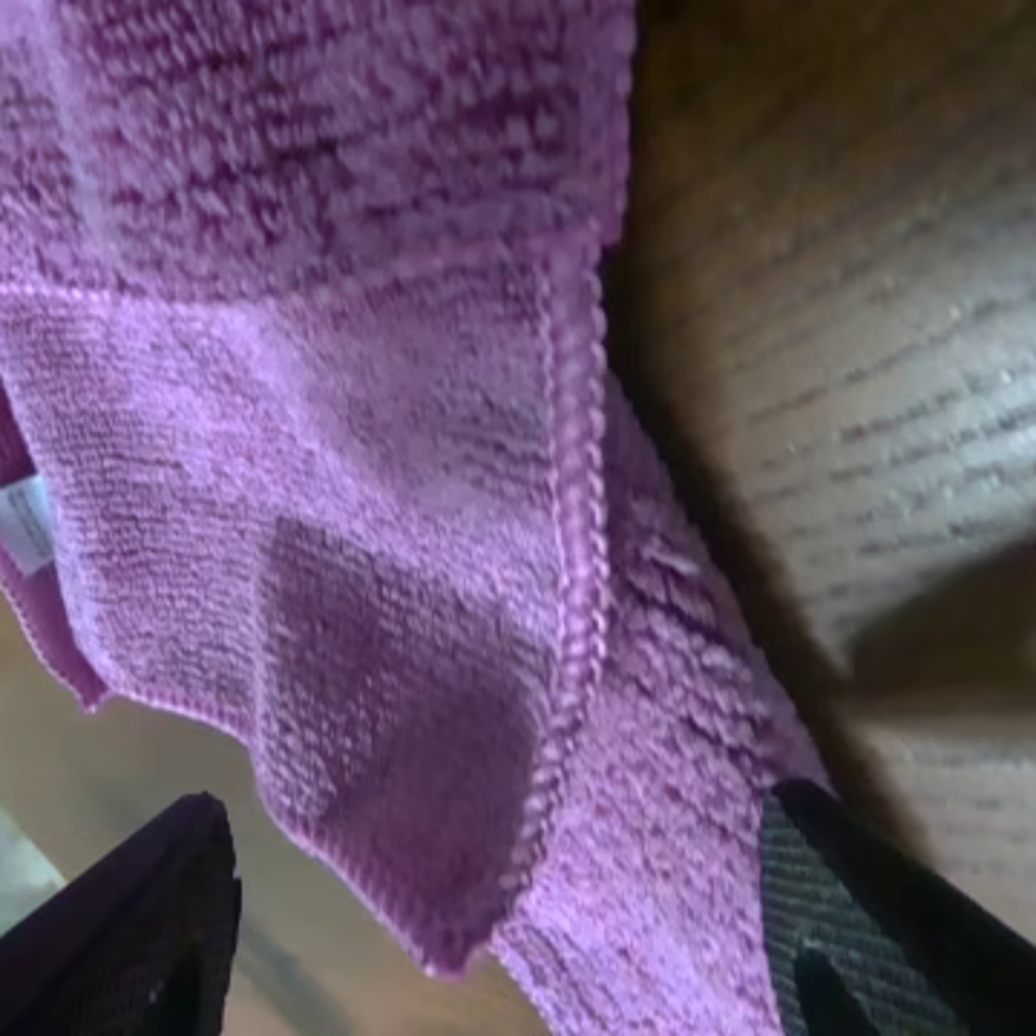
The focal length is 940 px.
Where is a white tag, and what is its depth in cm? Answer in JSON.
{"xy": [15, 505], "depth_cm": 19.2}
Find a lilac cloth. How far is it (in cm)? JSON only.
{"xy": [208, 231], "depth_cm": 8.0}
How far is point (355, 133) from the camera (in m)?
0.073
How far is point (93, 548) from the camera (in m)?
0.152
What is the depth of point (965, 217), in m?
0.064
